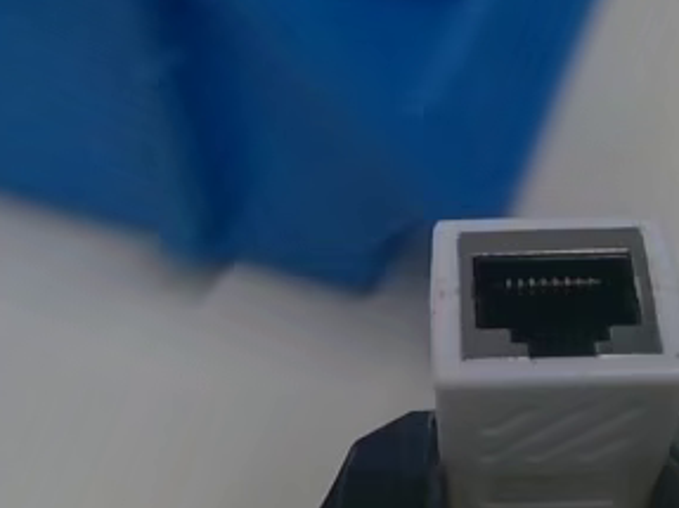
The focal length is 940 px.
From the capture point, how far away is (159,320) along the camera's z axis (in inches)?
7.22

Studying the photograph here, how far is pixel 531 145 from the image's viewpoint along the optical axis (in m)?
0.175

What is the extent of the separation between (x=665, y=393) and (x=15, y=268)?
0.500ft

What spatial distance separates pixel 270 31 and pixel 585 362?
0.080m

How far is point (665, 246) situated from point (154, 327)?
0.121 m

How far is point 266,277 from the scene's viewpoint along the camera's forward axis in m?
0.188

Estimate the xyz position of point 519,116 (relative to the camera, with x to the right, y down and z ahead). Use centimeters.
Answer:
(3.4, -2.5, 17.4)

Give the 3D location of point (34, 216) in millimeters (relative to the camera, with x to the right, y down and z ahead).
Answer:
(-63, -7, 206)

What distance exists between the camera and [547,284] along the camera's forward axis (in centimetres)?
8.0

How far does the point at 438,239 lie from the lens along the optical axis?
0.084m

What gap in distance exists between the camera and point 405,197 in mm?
150

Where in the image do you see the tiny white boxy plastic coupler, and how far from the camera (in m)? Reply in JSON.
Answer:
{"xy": [557, 388], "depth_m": 0.075}

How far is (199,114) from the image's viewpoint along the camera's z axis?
160mm

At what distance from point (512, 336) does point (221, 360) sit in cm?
10.5

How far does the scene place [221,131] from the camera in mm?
162
